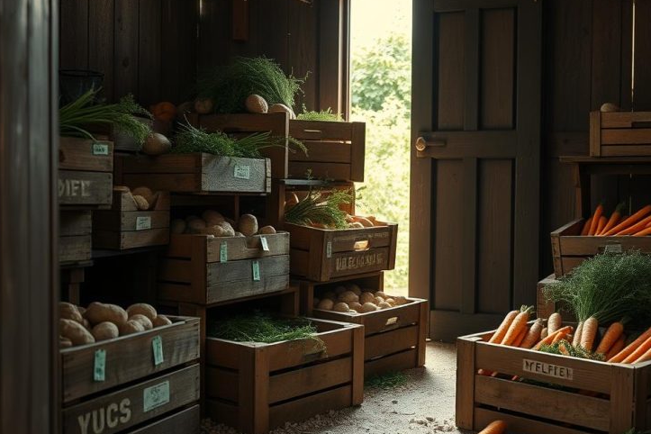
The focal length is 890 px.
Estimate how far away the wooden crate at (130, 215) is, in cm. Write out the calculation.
Edge pixels: (92, 219), (170, 219)
Real span ~ 31.9 cm
Span in pixels = 170 - 92 = 78 px
Depth = focal length * real span / span in pixels = 890 * 31.9 / 78 = 364.0 cm
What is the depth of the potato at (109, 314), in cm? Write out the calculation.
Edge pixels: (84, 313), (128, 314)
Real span ~ 15.8 cm
Span in pixels = sqrt((128 - 84)**2 + (314 - 313)**2) = 44 px
Depth = focal length * real span / span in pixels = 890 * 15.8 / 44 = 319.6 cm
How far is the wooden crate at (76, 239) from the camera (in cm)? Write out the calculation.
Edge pixels: (74, 208), (74, 263)
Real span ~ 20.4 cm
Span in pixels = 263 - 208 = 55 px
Depth = focal length * real span / span in pixels = 890 * 20.4 / 55 = 330.1 cm
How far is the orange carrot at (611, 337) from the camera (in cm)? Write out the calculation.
Edge pixels: (619, 321), (602, 356)
Real span ~ 16.1 cm
Span in pixels = sqrt((619 - 602)**2 + (356 - 321)**2) = 39 px
Depth = focal length * real span / span in pixels = 890 * 16.1 / 39 = 367.4 cm
